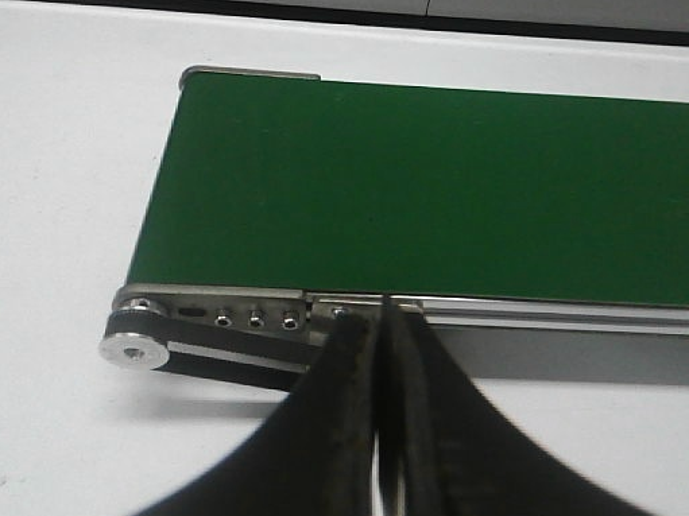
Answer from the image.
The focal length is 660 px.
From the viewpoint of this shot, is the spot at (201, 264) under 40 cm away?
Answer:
Yes.
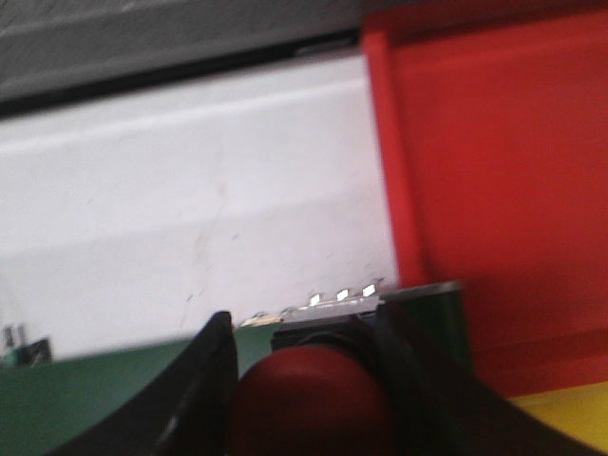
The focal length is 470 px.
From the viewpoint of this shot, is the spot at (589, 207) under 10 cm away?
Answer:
No.
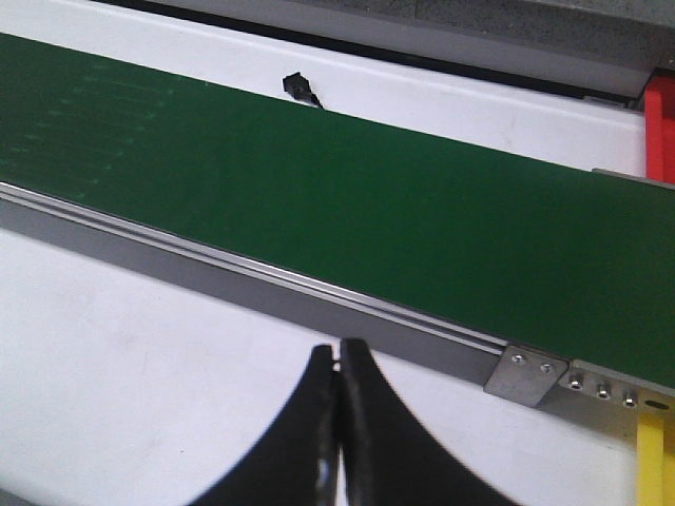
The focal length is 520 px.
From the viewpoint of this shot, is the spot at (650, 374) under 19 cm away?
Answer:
No.
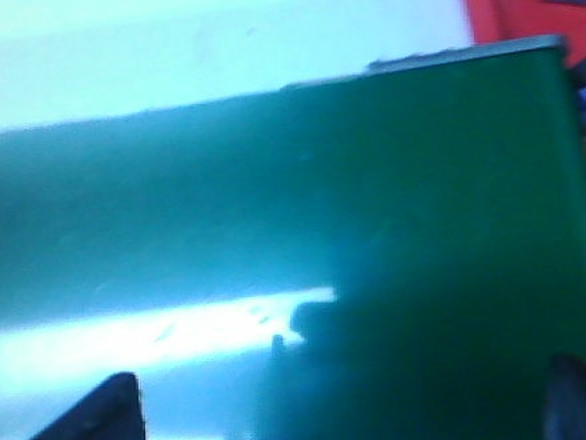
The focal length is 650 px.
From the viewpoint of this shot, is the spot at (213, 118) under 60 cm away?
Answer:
Yes.
